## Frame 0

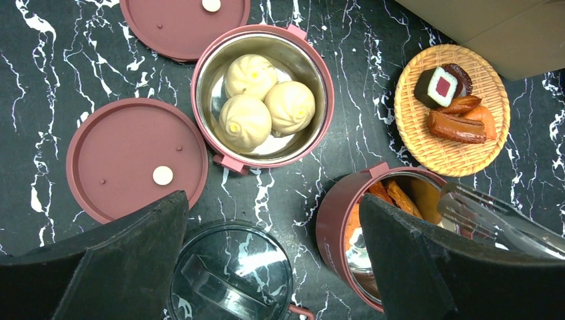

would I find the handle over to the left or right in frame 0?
right

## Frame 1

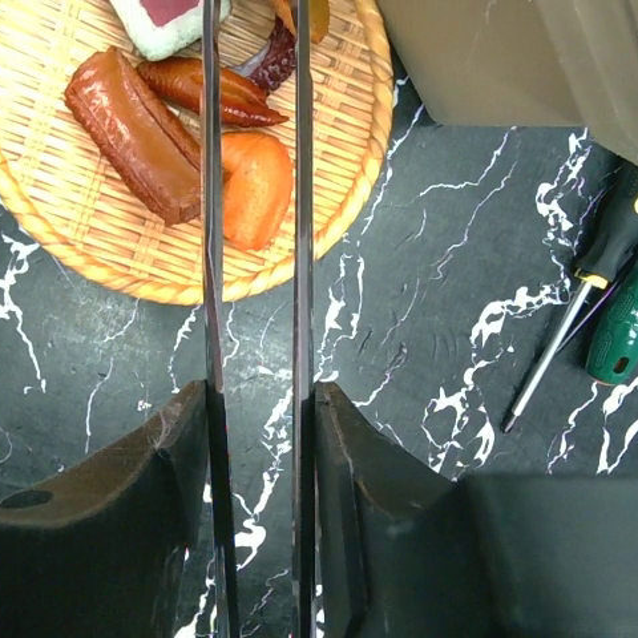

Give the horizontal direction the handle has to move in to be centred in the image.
left

